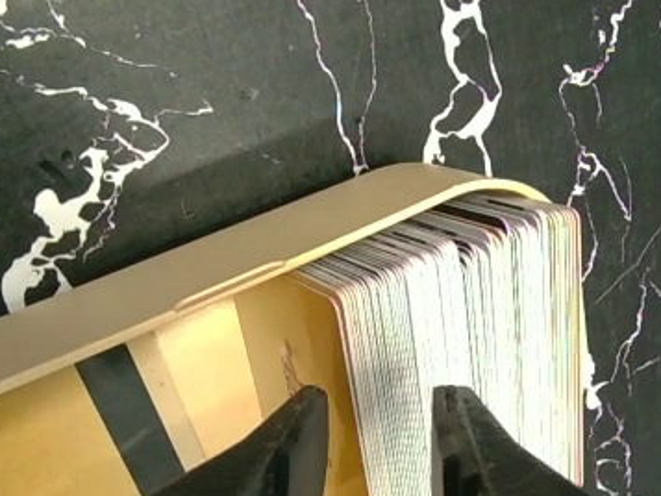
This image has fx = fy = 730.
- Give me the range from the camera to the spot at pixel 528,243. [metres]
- 0.168 m
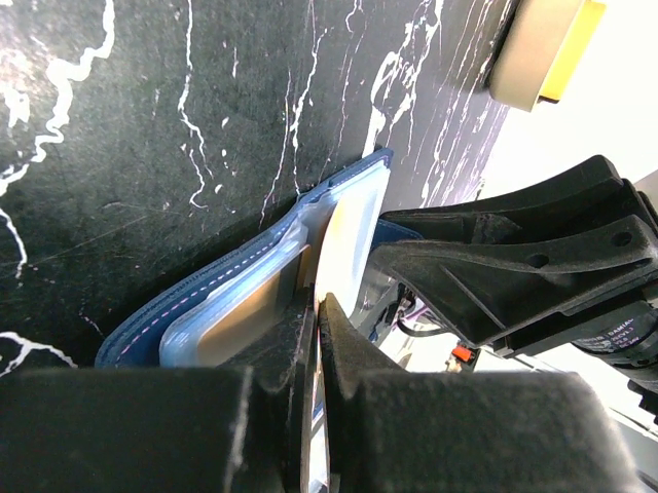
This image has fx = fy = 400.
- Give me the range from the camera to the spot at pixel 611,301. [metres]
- 0.187 m
